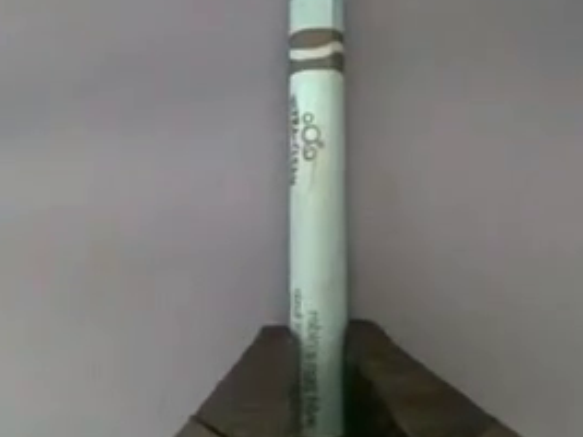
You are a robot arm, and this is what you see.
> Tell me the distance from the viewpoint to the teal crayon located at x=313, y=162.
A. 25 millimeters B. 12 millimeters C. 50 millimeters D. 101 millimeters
D
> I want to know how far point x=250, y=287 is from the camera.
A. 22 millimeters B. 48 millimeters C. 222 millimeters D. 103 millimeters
D
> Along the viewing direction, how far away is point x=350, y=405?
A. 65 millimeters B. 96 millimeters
B
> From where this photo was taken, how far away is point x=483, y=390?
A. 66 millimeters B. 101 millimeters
B
